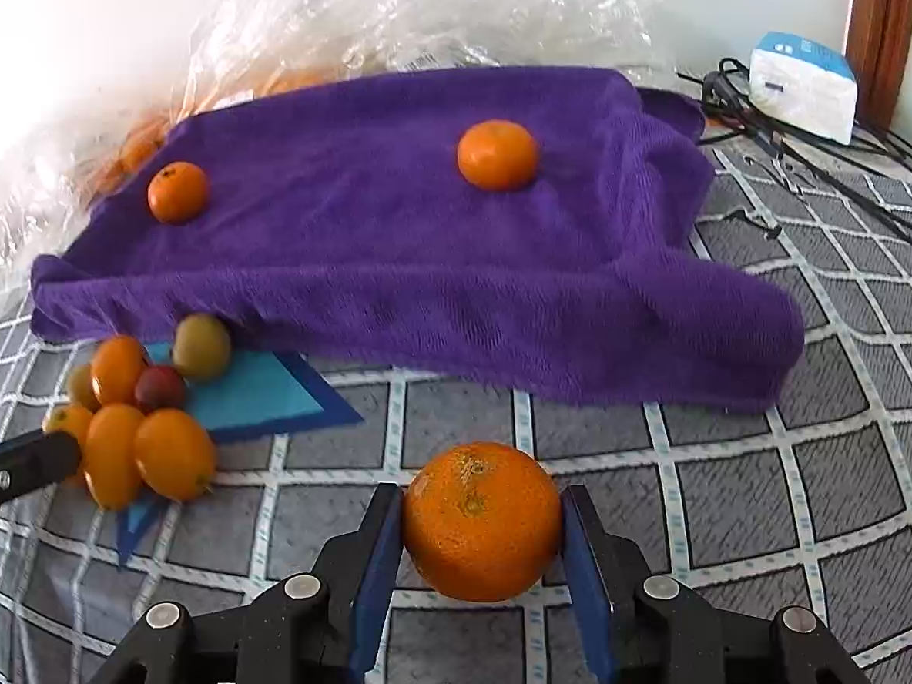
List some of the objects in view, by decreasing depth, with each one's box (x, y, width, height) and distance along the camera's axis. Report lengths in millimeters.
- purple towel: [32, 68, 771, 343]; 223 mm
- green olive fruit: [172, 314, 60, 69]; 164 mm
- dark red fruit: [134, 365, 53, 49]; 157 mm

